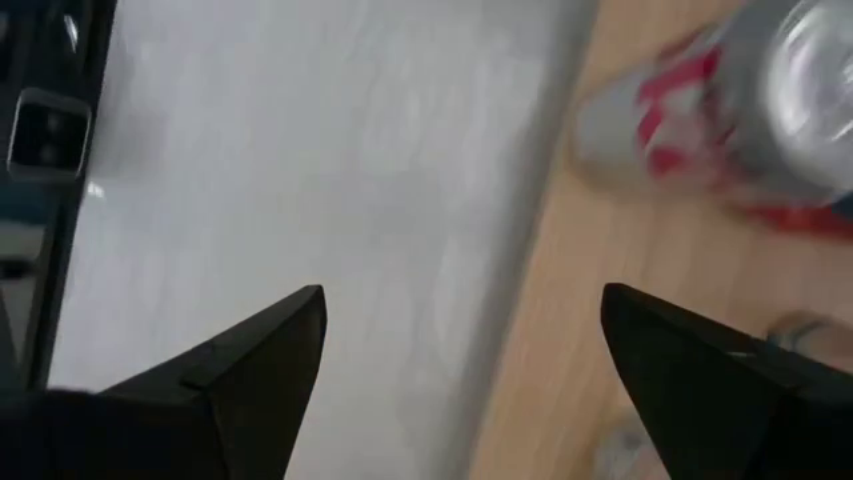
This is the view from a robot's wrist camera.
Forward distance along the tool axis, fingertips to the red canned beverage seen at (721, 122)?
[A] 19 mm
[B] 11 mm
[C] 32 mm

[C] 32 mm

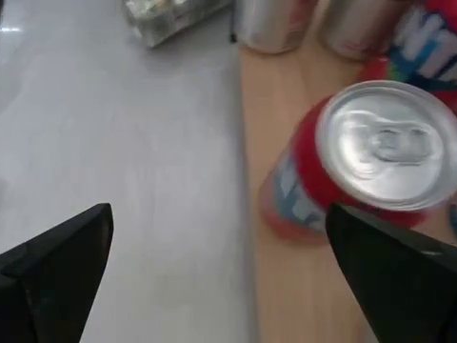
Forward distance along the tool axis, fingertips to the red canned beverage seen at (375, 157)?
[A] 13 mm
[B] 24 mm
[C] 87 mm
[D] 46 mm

[A] 13 mm

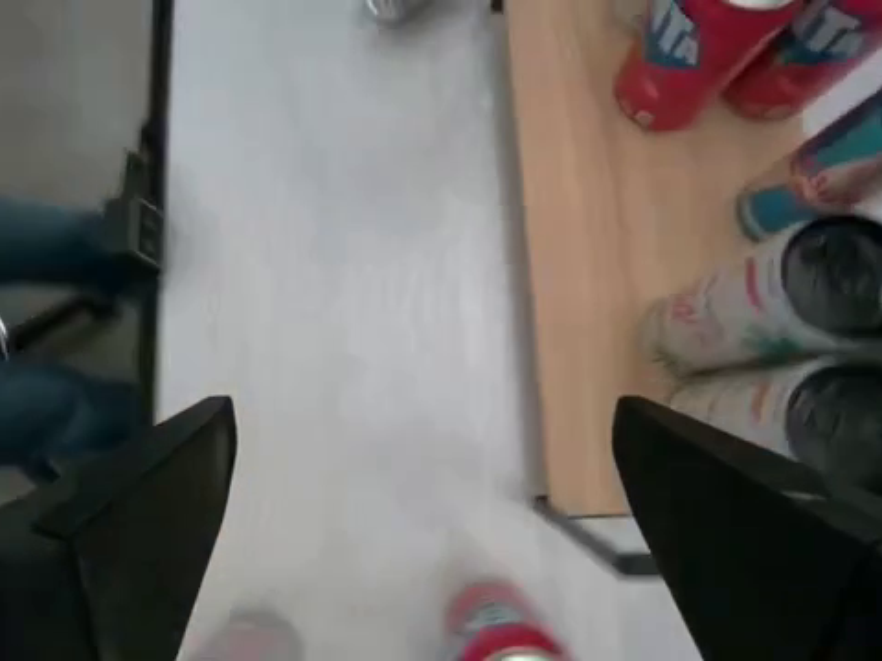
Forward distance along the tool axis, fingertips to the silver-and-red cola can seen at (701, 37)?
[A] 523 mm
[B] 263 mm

[B] 263 mm

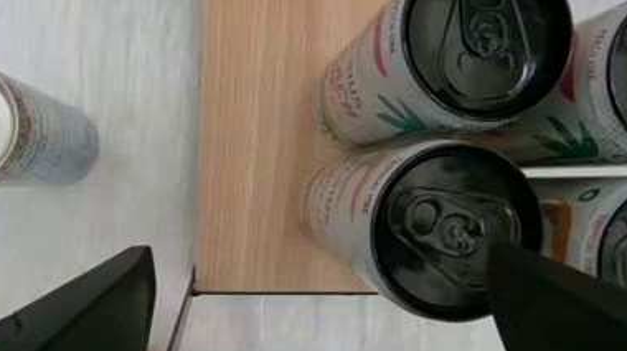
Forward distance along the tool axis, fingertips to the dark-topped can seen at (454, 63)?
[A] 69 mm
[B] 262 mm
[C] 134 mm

[A] 69 mm

